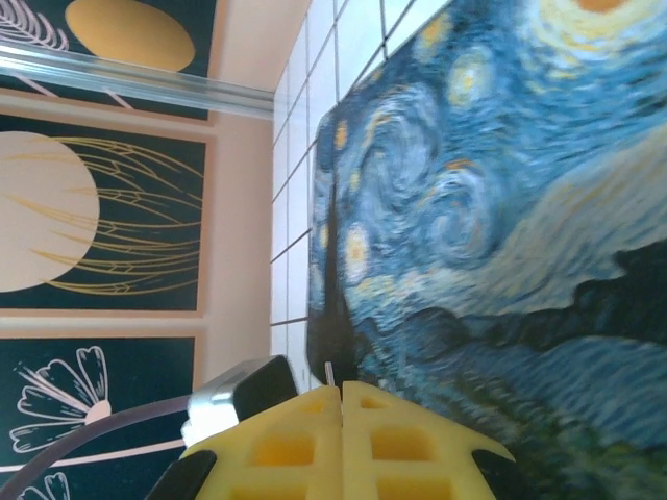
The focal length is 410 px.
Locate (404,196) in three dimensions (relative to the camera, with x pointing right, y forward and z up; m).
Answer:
(0.023, 0.132, 0.019)

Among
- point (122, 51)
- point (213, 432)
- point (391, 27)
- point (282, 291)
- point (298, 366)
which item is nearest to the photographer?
point (213, 432)

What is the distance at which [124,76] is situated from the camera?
2.285ft

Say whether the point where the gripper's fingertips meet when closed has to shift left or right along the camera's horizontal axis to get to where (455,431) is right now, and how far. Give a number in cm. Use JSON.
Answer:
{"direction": "right", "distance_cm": 1.8}

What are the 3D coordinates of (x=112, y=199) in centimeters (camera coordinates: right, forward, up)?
(-36.5, 67.5, 9.1)

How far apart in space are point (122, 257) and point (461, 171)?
26.43 inches

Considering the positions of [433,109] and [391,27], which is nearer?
[433,109]

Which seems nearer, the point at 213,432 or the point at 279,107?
the point at 213,432

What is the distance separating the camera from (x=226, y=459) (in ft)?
0.203

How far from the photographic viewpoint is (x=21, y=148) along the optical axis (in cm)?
64.3

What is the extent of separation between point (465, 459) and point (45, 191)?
0.763m

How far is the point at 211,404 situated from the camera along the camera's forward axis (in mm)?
151

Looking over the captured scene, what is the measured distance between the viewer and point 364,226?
0.155 metres

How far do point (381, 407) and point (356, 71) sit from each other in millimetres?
347

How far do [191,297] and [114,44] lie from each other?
42.2 cm

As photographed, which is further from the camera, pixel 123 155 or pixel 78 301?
pixel 123 155

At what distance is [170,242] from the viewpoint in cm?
69.4

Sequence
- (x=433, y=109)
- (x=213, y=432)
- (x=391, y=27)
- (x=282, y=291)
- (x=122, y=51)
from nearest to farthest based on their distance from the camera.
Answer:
(x=433, y=109)
(x=213, y=432)
(x=391, y=27)
(x=282, y=291)
(x=122, y=51)

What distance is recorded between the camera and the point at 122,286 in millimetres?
655

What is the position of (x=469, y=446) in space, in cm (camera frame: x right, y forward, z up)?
(2.1, 6.4, -3.0)

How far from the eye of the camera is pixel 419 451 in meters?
0.071

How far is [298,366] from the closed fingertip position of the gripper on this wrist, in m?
0.409

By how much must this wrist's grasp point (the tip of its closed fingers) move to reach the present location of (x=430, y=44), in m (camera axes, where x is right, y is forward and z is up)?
(0.027, 0.030, 0.098)

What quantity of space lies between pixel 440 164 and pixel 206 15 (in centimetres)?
61.7

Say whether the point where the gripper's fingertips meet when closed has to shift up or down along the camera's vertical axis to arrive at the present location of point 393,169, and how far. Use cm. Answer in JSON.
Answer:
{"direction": "up", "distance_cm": 6.3}

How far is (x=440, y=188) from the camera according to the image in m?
0.115

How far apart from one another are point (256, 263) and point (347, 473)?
2.245 feet
